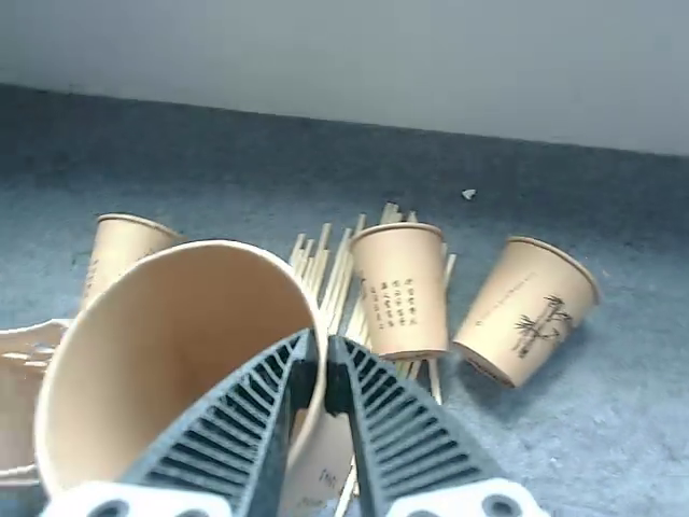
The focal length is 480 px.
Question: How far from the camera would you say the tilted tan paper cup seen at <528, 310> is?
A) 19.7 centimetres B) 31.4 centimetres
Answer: B

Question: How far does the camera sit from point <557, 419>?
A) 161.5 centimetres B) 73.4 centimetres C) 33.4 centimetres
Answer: C

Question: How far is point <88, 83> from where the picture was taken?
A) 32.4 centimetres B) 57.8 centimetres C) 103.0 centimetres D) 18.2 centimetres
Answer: B

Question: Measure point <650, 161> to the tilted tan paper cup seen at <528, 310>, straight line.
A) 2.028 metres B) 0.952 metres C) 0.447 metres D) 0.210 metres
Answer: D

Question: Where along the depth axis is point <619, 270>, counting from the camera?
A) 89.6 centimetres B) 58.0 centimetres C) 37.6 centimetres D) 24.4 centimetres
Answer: C

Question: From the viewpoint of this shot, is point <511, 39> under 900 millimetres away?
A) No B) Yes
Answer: B

